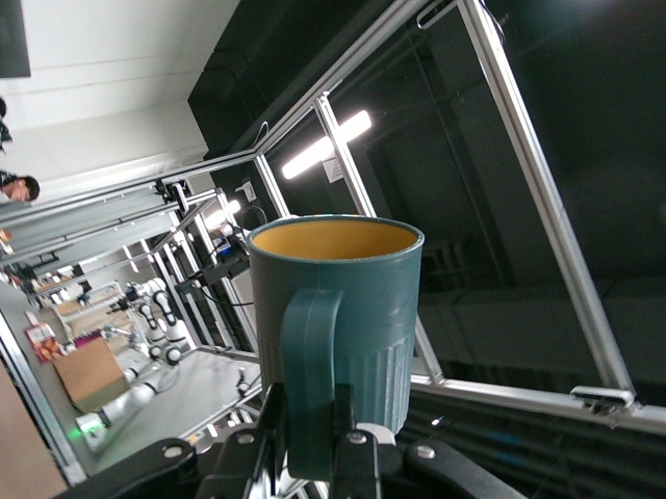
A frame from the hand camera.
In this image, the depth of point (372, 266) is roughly 0.14 m.
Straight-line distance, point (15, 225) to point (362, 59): 1.27 m.
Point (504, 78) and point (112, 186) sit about 1.43 m from each other.
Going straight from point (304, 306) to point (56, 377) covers 2.93 m.
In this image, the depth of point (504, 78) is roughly 0.85 m.
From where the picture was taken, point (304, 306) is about 0.14 m away.
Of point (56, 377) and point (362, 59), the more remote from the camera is point (56, 377).
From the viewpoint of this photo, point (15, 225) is 1.36 m away.
